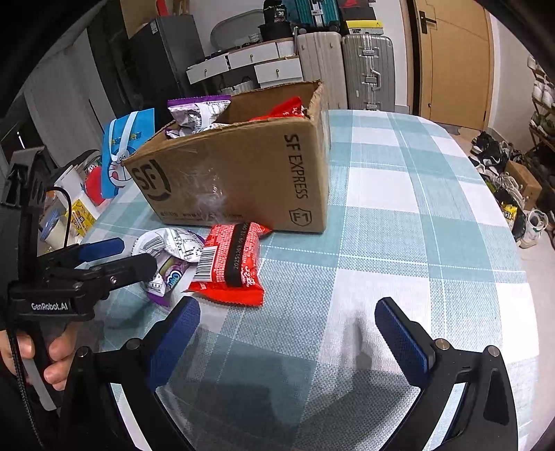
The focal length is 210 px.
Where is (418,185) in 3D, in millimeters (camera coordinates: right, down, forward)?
(174, -72, 238)

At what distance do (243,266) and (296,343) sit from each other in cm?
7.4

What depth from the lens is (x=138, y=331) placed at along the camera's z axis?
17.1 cm

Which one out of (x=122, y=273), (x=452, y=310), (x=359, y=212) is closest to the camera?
(x=122, y=273)

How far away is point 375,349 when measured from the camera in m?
0.13

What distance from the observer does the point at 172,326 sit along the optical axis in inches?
3.14

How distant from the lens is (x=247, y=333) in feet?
0.53

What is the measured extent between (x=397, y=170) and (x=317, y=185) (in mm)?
176

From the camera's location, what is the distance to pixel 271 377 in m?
0.13

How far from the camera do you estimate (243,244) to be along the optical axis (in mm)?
179

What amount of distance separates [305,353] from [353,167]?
9.84 inches

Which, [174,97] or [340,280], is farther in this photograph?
[174,97]

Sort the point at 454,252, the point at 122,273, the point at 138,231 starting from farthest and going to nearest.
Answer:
1. the point at 138,231
2. the point at 454,252
3. the point at 122,273

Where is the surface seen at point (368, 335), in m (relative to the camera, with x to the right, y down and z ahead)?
(0.061, 0.073, 0.142)

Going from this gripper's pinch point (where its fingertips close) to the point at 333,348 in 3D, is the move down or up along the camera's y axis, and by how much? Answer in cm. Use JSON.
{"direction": "down", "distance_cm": 4.4}

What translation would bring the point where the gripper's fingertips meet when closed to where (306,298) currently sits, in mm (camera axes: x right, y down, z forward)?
(15, 13, 44)

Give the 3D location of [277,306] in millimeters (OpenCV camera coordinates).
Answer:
(-8, 56, 173)

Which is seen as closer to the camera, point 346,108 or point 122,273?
point 122,273

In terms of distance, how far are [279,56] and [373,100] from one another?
95.1 centimetres

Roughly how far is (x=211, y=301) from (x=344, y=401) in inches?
5.64

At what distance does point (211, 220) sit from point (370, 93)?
1965 millimetres

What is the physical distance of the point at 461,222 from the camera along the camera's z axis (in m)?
0.19

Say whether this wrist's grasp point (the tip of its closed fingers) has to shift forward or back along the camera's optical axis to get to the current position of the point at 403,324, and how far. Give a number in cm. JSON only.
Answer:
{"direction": "back", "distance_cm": 4.7}

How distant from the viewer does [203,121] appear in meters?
0.24

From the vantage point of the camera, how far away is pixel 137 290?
0.21 m

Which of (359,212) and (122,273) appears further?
(359,212)

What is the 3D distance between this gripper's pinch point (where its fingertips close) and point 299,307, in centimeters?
4.5
